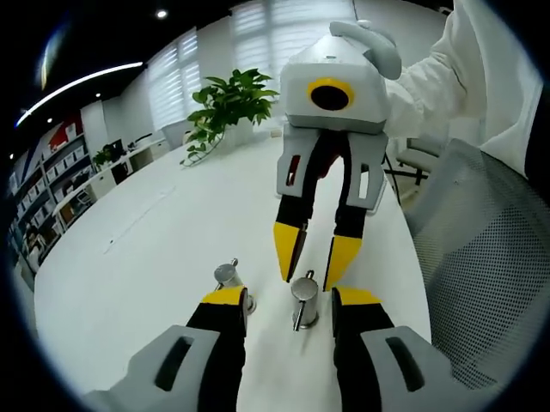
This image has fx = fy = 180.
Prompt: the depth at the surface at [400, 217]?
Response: 27.0 cm

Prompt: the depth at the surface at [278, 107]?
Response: 212.6 cm

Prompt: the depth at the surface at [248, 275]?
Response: 21.1 cm

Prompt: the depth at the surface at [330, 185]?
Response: 38.0 cm

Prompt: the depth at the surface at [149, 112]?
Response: 269.1 cm

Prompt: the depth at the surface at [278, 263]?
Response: 22.3 cm

